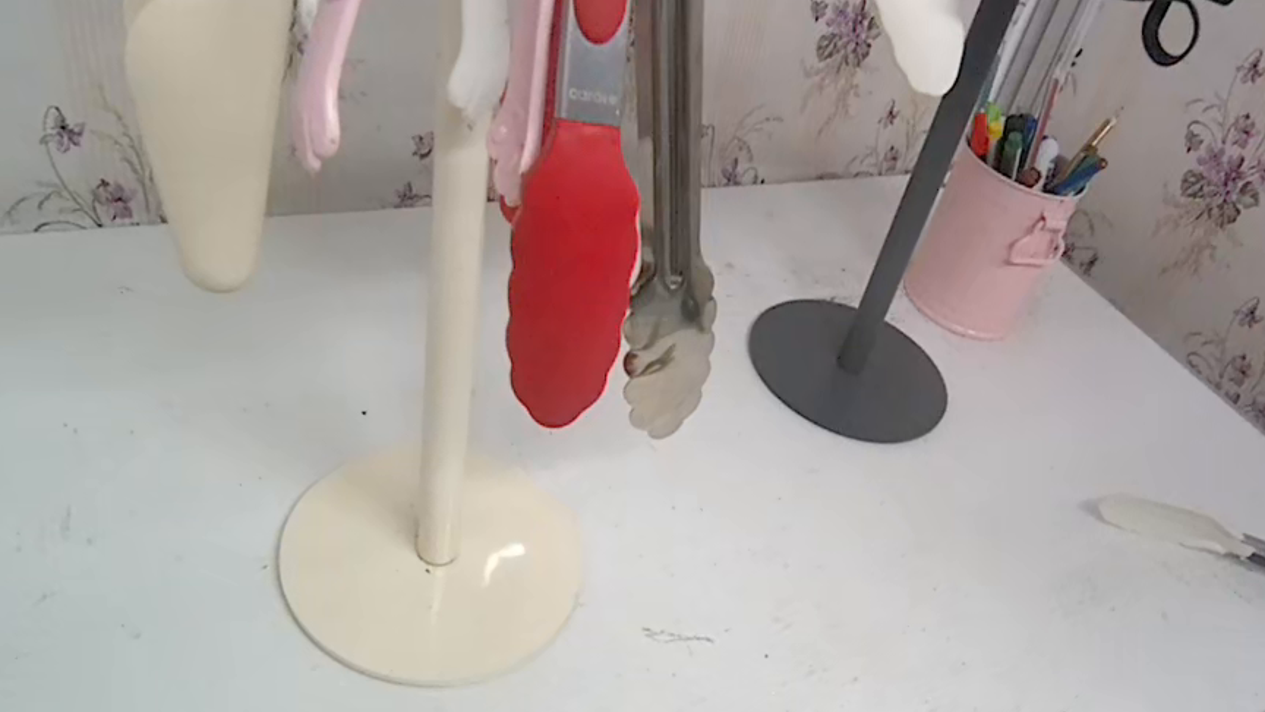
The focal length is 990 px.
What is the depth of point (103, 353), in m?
0.51
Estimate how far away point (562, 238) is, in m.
0.25
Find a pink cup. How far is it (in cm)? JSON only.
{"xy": [989, 251], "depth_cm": 69.6}
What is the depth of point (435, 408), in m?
0.40
